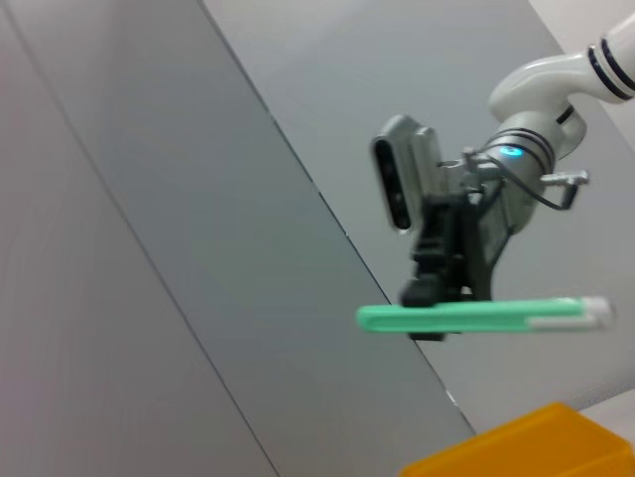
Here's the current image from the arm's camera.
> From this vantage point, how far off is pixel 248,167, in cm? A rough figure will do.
About 86 cm from the camera.
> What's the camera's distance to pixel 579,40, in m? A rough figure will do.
Looks like 0.84 m.
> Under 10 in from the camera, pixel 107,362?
No.
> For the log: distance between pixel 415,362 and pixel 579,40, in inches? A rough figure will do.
20 in
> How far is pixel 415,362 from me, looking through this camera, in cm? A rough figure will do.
Pixel 415,362 sits about 91 cm away.
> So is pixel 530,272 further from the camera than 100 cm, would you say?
No.
